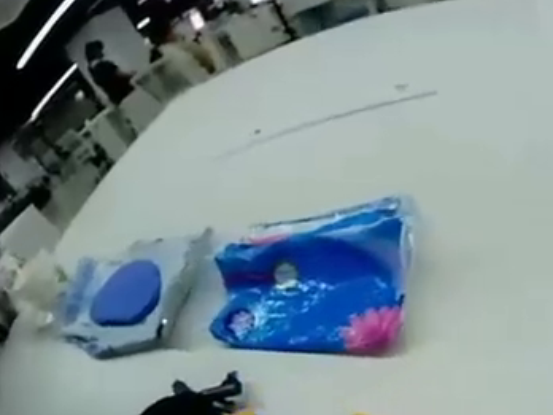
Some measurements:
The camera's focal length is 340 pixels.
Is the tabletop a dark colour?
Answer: No, it's white.
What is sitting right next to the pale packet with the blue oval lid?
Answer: A shiny, bright blue packet is next to it, on its right.
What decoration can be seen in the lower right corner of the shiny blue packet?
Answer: There is a pink flower printed there.
Camera-to-tissue packet at pixel (320, 291) range, in mm? Answer in JSON.
Answer: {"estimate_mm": 200}
